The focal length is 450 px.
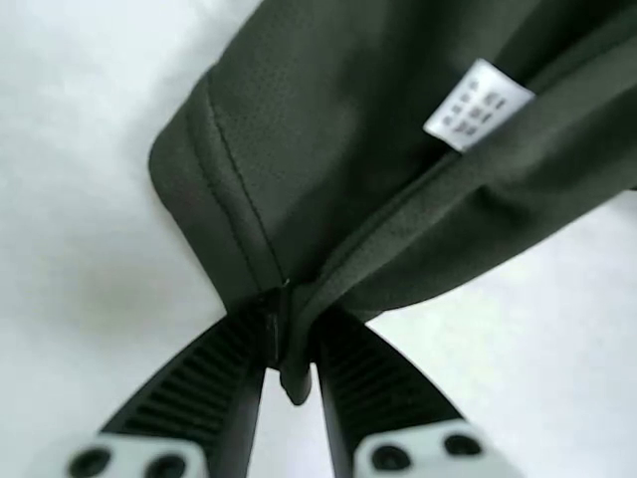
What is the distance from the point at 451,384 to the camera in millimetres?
147

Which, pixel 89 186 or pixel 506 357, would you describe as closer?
pixel 89 186

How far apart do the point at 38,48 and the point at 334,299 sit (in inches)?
3.57

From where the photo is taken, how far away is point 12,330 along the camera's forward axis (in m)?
0.133

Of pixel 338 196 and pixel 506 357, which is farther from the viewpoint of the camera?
pixel 506 357

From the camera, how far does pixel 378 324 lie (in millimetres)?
135

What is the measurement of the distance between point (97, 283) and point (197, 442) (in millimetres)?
67

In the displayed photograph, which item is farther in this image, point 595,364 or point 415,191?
point 595,364

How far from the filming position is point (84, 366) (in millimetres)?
139

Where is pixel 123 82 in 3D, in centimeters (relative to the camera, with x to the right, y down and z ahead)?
(-4.5, -3.6, 10.4)

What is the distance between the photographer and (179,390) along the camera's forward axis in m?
0.090

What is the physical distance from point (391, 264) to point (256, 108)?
0.171 ft

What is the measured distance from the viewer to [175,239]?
122mm

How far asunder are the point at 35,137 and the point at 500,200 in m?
0.114

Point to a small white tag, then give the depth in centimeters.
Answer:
[478, 99], 9.8 centimeters

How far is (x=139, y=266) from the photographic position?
125mm

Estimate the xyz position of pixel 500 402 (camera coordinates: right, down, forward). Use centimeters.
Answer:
(6.1, 5.4, 15.0)

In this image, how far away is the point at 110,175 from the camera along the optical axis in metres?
0.113
